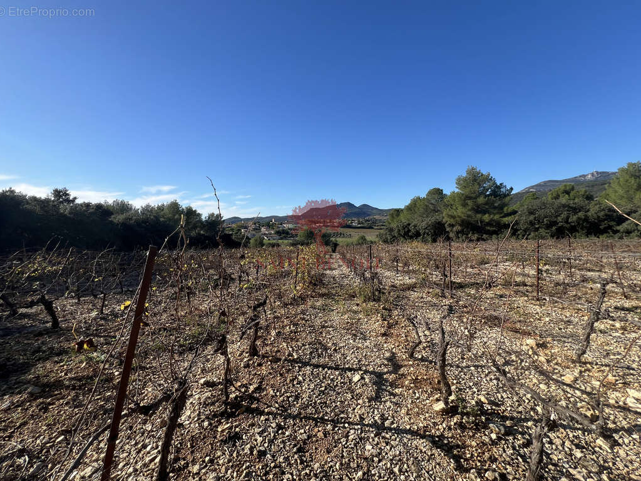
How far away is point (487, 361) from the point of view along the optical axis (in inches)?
136

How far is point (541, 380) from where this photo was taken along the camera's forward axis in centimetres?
301

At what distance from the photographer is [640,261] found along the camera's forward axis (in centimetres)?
806

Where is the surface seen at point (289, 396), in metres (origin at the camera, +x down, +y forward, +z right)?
(1.82, 2.81, -0.36)

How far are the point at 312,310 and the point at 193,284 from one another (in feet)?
10.7

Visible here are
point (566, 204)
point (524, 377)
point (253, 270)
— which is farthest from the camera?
point (566, 204)

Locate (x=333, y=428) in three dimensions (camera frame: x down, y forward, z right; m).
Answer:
(1.87, 2.40, 0.12)

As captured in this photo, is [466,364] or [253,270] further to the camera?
[253,270]

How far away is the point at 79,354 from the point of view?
155 inches

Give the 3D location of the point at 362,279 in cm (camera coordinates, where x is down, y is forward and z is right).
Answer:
(137, 853, 145)

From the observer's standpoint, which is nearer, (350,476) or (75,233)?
(350,476)

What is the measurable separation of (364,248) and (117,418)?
1467 centimetres

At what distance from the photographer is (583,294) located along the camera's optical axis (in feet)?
19.9

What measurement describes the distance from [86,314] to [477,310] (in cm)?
892

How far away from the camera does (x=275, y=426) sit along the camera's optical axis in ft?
7.90

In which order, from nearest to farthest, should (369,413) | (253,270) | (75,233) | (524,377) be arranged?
(369,413) < (524,377) < (253,270) < (75,233)

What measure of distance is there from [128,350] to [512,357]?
456 centimetres

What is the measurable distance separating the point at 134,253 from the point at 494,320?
1180cm

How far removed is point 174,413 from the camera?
1.82m

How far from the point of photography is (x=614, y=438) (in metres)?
2.21

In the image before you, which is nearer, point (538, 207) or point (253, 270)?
point (253, 270)

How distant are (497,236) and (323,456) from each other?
73.1 ft

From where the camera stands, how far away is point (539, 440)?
1666mm
